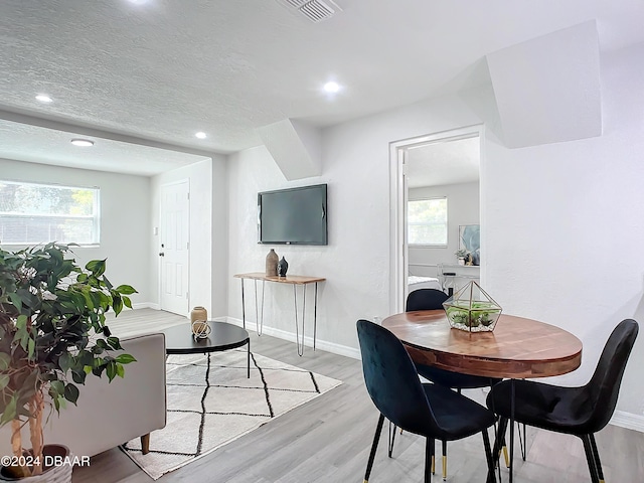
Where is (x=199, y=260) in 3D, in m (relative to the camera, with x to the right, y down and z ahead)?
(-1.81, 0.28, 5.55)

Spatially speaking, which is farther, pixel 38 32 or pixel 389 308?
pixel 389 308

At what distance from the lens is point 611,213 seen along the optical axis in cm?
247

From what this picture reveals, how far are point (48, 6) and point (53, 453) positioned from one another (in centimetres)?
214

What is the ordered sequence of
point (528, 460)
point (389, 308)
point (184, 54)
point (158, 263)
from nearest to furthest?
point (528, 460) → point (184, 54) → point (389, 308) → point (158, 263)

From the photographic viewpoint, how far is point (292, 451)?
2125 mm

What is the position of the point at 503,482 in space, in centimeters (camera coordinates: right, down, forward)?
(89, 118, 184)

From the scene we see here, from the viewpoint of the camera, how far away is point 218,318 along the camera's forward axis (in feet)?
17.5

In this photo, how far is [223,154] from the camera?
5.39 meters

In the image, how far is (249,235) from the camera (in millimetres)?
5145

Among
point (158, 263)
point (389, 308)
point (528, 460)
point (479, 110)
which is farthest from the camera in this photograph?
point (158, 263)

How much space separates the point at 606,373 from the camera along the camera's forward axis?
148cm

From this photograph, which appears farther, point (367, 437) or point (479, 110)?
point (479, 110)

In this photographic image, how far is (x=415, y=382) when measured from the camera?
4.68 feet

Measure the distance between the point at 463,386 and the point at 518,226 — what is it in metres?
1.43

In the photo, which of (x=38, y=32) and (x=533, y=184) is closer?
(x=38, y=32)

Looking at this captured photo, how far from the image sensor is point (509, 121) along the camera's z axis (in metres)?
2.73

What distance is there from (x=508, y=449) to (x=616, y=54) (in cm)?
257

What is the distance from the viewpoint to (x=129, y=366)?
6.21 ft

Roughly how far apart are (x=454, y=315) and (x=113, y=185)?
625 centimetres

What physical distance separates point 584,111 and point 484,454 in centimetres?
223

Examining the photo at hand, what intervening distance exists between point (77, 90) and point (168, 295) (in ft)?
12.8

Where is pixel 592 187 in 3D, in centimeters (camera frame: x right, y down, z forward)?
(182, -36, 253)
